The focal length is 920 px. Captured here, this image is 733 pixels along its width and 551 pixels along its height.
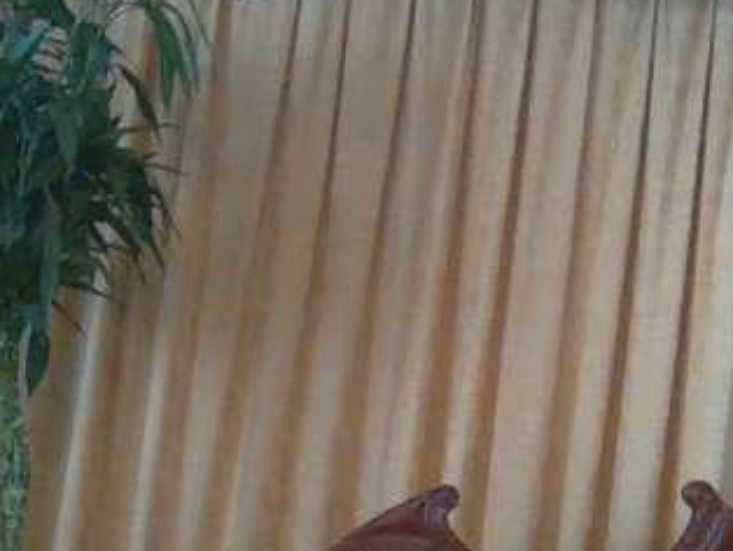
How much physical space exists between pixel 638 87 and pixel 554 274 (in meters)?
0.587

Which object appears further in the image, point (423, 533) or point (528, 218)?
point (528, 218)

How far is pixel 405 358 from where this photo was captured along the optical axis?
2573mm

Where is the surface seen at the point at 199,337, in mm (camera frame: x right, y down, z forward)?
(-464, 178, 2650)

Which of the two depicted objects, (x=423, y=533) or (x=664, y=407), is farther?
(x=664, y=407)

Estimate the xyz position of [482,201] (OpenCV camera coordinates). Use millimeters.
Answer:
(328, -204, 2617)

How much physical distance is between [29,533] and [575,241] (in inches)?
66.96

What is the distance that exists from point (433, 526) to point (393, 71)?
1.348 metres

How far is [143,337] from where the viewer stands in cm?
266.7

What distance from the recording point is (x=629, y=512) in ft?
7.903

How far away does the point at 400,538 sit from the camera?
1.961 m

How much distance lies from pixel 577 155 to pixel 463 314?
1.810 ft

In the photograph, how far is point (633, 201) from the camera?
2566 millimetres

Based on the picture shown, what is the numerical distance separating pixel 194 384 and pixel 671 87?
1579 millimetres

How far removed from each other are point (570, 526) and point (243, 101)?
4.958 ft

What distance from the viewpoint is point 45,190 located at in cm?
196.9

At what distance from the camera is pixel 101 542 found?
2.573 metres

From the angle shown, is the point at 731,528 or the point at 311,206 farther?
the point at 311,206

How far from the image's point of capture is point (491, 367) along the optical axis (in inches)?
100.11

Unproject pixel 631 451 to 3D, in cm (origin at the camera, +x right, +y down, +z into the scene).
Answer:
(72.4, 47.9, 243.1)

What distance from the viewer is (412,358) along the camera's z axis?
2.570 meters
